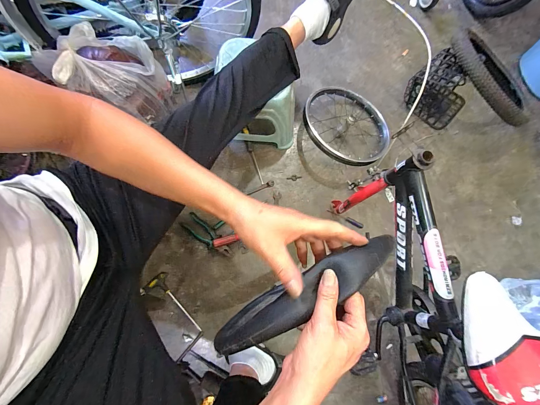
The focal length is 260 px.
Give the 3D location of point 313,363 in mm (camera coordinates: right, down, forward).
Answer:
(45, 166, 269)

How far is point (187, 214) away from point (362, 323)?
2.186 feet

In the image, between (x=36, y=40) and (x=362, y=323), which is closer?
(x=362, y=323)

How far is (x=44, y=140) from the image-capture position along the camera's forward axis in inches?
10.92

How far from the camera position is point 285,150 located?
0.936m

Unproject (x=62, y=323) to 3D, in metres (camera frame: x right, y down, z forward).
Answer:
(-0.258, 0.151, 0.326)

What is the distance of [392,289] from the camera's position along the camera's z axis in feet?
2.665

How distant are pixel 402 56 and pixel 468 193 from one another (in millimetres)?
603

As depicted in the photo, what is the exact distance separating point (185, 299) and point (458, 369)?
0.679m

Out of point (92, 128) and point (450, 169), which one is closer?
point (92, 128)

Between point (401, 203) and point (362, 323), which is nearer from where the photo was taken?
point (362, 323)

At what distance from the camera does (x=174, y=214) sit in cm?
52.4

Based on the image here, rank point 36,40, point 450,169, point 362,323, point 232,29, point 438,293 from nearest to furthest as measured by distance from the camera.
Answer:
point 362,323 → point 438,293 → point 36,40 → point 232,29 → point 450,169

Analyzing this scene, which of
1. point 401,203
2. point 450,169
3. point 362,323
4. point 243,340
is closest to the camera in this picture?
point 362,323

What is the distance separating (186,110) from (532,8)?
5.212 ft

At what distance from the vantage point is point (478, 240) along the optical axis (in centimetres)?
87.5

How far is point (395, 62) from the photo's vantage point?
1036mm

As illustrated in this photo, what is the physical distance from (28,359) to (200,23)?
0.848 m

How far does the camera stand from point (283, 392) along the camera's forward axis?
27.2cm

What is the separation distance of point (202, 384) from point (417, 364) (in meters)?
0.565

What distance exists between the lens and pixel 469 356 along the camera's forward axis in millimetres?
402

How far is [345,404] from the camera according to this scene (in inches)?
29.33

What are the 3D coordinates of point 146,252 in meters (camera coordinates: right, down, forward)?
(-0.233, 0.095, 0.495)
